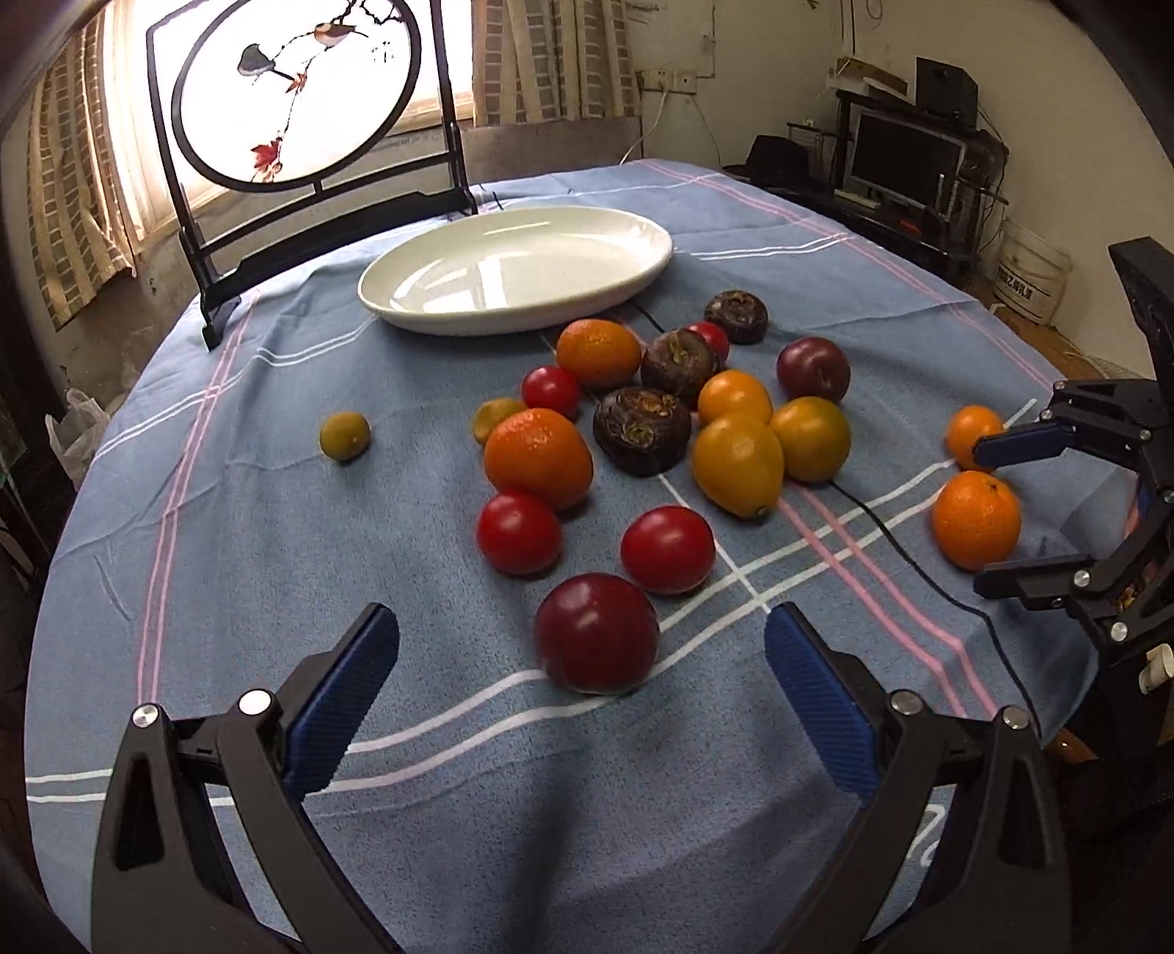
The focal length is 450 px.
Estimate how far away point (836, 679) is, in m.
0.074
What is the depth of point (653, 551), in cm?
14.4
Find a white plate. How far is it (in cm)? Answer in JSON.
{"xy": [515, 269], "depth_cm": 35.7}
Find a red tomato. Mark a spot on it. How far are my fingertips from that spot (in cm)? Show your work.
Where the fingertips would meet: at (579, 600), depth: about 13.1 cm
Red tomato: at (666, 551), depth: about 14.3 cm
Forward = object depth - fingertip depth = 14.3 - 13.1 = 1.2 cm
Right of the fingertips: about 2.8 cm
Down from the fingertips: about -1.3 cm
Total distance = sqrt(forward^2 + right^2 + down^2) = sqrt(1.2^2 + 2.8^2 + (-1.3)^2) = 3.3 cm
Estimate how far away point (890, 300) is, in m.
0.315
